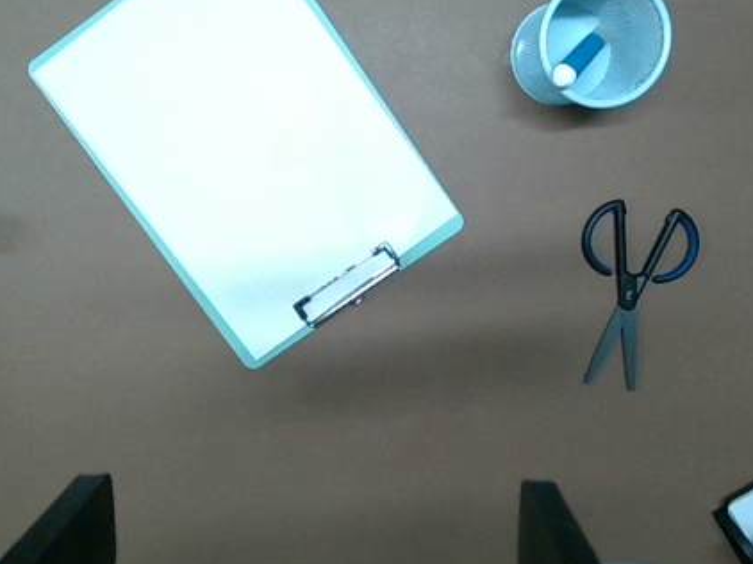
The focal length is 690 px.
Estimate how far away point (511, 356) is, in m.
0.589
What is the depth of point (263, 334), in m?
0.583
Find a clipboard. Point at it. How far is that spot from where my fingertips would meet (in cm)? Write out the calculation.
Where the fingertips would meet: at (322, 497), depth ≈ 16.4 cm
Clipboard: at (211, 90), depth ≈ 55.5 cm
Forward = object depth − fingertip depth = 55.5 − 16.4 = 39.1 cm
Right of the fingertips ≈ -11.5 cm
Down from the fingertips ≈ -18.5 cm
Straight-line distance = √(forward² + right² + down²) = √(39.1² + (-11.5)² + (-18.5)²) = 44.8 cm
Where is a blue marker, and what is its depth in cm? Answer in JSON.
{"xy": [584, 54], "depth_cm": 48.0}
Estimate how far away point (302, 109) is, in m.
0.558
